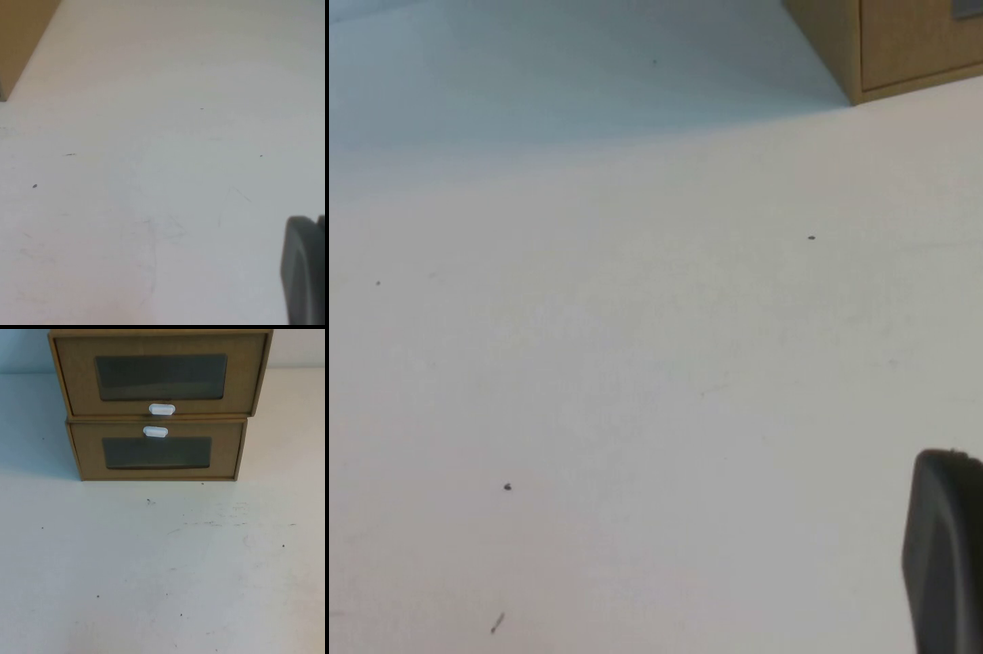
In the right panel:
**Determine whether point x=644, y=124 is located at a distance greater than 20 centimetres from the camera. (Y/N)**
Y

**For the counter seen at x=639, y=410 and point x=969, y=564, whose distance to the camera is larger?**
The counter seen at x=639, y=410

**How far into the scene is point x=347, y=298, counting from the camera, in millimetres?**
Approx. 377 millimetres

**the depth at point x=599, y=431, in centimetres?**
Approx. 28.8 centimetres

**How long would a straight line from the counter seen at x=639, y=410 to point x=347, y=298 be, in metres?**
Approx. 0.164 metres

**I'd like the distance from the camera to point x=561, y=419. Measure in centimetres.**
Approx. 29.6 centimetres

